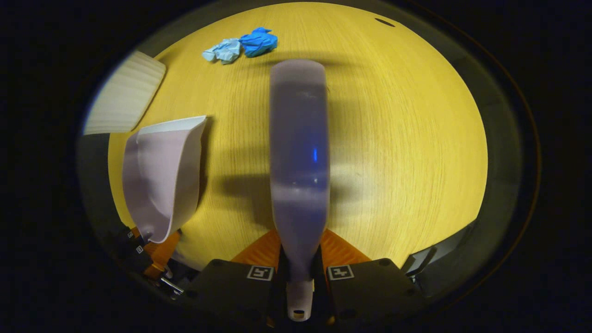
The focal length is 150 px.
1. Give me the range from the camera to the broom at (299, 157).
3.4in
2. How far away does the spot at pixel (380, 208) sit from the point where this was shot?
5.3in
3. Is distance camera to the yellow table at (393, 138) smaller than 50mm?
Nope
